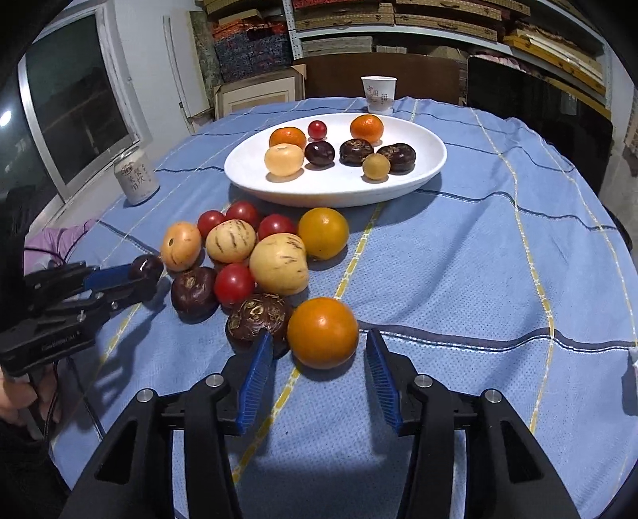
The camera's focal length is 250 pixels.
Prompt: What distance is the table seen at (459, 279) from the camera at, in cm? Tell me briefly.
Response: The table appears at a camera distance of 15.3 cm.

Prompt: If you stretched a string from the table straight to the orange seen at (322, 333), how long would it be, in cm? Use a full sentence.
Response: The direct distance between the table and the orange works out to 10.7 cm.

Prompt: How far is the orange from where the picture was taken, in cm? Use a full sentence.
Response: From where the picture was taken, the orange is about 11.3 cm away.

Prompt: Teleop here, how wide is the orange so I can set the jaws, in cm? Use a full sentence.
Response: To fit around the orange, the fingers should spread 3.7 cm.

